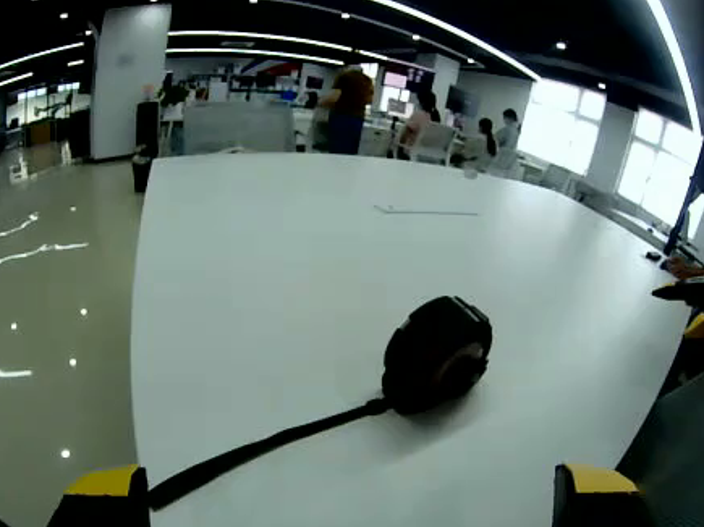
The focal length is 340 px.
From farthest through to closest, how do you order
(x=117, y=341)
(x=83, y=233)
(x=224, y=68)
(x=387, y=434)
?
(x=224, y=68), (x=83, y=233), (x=117, y=341), (x=387, y=434)

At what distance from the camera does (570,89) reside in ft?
15.830

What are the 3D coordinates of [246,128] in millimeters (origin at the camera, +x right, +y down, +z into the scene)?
(-388, -506, 1167)

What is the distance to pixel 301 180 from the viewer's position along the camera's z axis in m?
0.838

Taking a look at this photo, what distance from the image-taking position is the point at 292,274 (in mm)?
424

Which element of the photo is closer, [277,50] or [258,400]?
[258,400]

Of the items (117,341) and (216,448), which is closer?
(216,448)

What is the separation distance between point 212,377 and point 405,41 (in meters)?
7.541

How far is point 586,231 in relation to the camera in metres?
1.054

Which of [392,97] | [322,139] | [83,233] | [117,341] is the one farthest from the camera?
[392,97]

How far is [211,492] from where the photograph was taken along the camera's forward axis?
167 mm

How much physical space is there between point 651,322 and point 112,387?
6.254ft

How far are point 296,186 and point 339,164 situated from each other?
361mm

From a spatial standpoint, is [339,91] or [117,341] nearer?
[117,341]

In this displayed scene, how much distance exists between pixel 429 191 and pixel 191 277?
2.434 ft

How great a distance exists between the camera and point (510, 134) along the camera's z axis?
417.5 centimetres

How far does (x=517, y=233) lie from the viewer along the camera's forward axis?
2.530 ft

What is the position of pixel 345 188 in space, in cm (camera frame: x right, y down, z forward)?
(-1.7, -18.4, 82.9)

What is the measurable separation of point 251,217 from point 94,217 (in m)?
3.297

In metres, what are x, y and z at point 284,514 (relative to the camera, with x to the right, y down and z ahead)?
(-0.043, 0.149, 0.163)

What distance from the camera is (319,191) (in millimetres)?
771

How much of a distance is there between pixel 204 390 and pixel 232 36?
6.999m

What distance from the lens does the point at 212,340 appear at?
0.293 m
